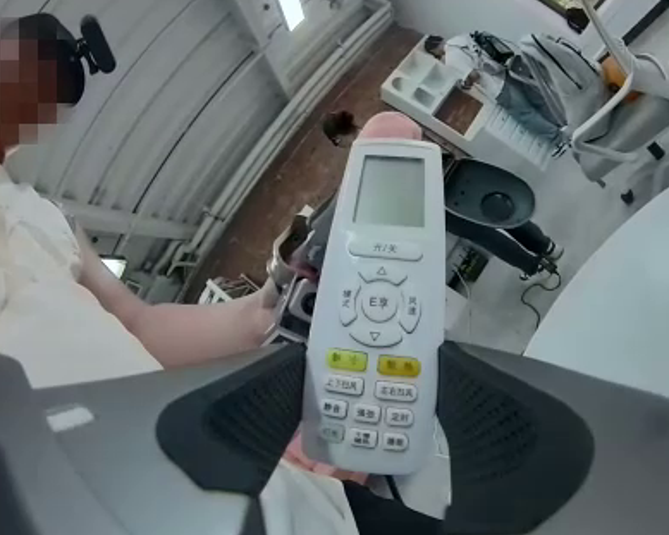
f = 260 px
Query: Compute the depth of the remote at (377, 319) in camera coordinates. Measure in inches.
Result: Approximately 3.9 in.
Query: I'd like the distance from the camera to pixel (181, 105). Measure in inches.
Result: 74.5 in.
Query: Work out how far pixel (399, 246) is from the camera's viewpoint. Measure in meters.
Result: Roughly 0.100 m.
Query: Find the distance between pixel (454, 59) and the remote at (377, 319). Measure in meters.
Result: The distance is about 2.766 m.
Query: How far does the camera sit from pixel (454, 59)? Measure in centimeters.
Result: Close to 175.8 cm.
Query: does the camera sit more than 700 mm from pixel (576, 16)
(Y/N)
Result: Y
